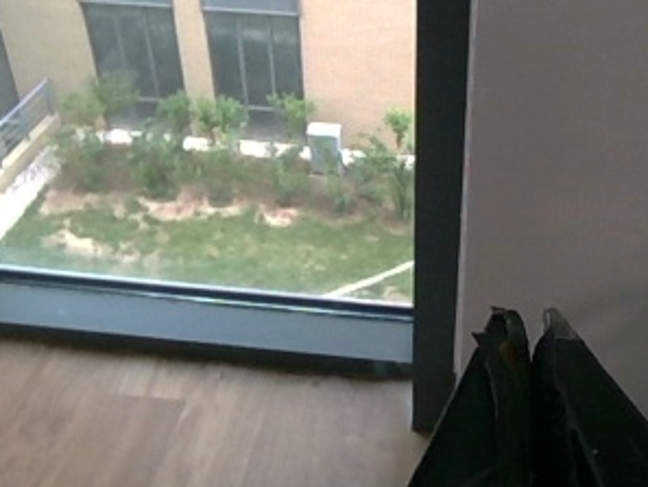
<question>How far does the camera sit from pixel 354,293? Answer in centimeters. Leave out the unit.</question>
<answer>119.3</answer>
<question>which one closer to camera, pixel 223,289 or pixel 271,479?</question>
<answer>pixel 271,479</answer>
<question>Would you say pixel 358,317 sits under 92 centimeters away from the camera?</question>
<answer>No</answer>
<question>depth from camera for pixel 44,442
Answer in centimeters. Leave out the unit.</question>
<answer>111.1</answer>
